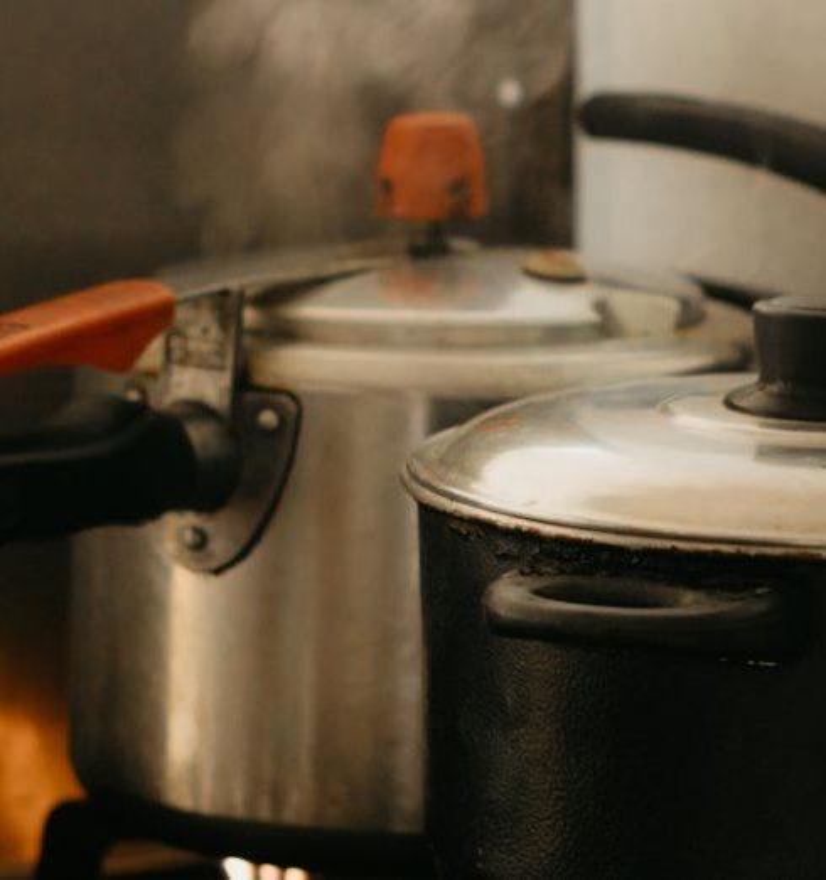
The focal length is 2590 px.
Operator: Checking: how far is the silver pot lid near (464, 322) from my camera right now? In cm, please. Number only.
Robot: 84.7
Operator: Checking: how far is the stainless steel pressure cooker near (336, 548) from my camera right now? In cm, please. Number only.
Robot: 84.8
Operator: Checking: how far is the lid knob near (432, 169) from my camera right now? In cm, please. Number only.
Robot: 93.8
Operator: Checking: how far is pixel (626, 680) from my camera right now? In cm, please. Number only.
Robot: 66.6
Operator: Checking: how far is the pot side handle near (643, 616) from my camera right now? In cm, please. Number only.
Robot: 64.7
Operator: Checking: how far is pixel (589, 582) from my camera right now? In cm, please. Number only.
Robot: 66.5
